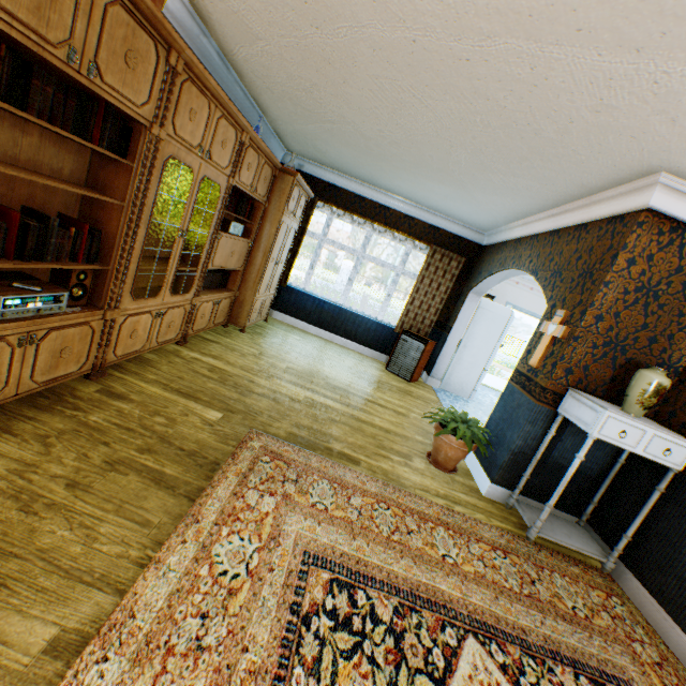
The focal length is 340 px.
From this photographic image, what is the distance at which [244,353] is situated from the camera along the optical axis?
476 centimetres

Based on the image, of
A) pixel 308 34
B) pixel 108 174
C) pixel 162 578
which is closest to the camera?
pixel 162 578

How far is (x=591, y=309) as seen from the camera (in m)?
3.10

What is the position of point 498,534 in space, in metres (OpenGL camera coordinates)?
(1.33, -1.63, -2.93)

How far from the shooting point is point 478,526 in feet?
9.59

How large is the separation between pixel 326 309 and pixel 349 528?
17.8 ft

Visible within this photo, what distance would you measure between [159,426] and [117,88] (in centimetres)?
222

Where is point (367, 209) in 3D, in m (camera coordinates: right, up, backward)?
(0.49, 2.69, -6.90)

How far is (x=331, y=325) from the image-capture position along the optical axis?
24.3 ft

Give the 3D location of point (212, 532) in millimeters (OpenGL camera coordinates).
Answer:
(-714, -1037, -1880)

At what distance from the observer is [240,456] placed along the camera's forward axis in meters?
2.57

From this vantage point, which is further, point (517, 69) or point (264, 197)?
point (264, 197)

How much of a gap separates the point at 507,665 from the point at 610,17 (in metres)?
3.32

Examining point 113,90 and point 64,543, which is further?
point 113,90

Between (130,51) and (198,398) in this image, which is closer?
(130,51)

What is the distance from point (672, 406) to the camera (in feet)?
10.2

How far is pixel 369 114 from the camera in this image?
3.73 metres

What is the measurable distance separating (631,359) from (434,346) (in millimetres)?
4259

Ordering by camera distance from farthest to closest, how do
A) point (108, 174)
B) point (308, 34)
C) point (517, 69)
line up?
point (308, 34)
point (108, 174)
point (517, 69)

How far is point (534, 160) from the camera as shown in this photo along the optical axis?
130 inches

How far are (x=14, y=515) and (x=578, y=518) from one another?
4.42 m

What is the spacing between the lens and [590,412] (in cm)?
287

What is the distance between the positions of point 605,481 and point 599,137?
10.0 ft
